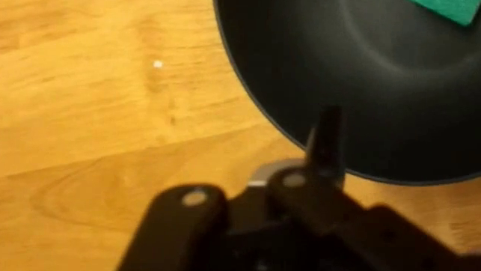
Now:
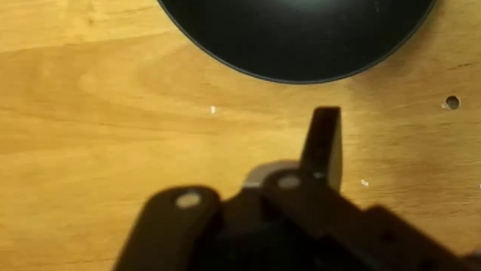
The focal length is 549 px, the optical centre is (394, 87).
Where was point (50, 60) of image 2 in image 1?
[131, 166]
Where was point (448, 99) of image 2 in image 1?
out of view
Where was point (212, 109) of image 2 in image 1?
hidden
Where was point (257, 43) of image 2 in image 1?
[368, 135]
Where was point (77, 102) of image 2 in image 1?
hidden
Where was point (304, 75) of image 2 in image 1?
[433, 173]
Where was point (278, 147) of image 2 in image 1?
hidden
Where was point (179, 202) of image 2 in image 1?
on the gripper
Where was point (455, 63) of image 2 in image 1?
out of view
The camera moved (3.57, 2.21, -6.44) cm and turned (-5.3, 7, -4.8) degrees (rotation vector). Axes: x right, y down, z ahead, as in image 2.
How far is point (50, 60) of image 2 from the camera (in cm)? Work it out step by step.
Match in image 1: (131, 166)
Lens distortion: small
Corrected for the turn = (131, 166) rotated by (5.3, -7, 4.8) degrees = (41, 92)
Disparity in y = 92 - 60 = 32 px
Pixels from centre = 92 - 87 = 5 px
Depth = (focal length · move down - pixels from centre · move ahead) / disparity = (549 · 2.21 - 5 · (-6.44)) / 32 = (1213.29 - (-32.2)) / 32 = 1245.49 / 32 = 38.9 cm
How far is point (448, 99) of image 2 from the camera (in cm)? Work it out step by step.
Match in image 1: out of view, so can't triangulate
Estimated depth ≈ 36.7 cm
